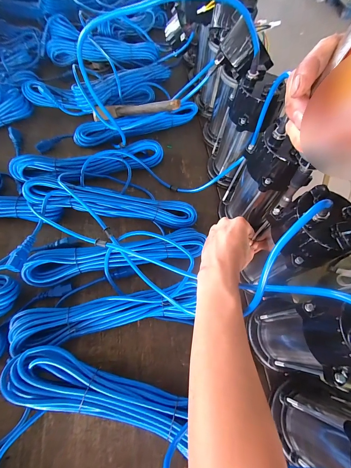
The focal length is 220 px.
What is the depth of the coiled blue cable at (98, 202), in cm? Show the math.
Endpoints: (21, 187), (196, 217)
True size ≈ 38.3 cm
Apparent size = √((196 - 21)² + (217 - 187)²) = 178 px
Distance from the camera = focal length × true size / apparent size = 220 × 38.3 / 178 = 47.3 cm
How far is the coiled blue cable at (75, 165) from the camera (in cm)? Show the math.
Endpoints: (9, 172), (163, 153)
True size ≈ 37.9 cm
Apparent size = √((163 - 9)² + (172 - 153)²) = 155 px
Distance from the camera = focal length × true size / apparent size = 220 × 37.9 / 155 = 53.8 cm
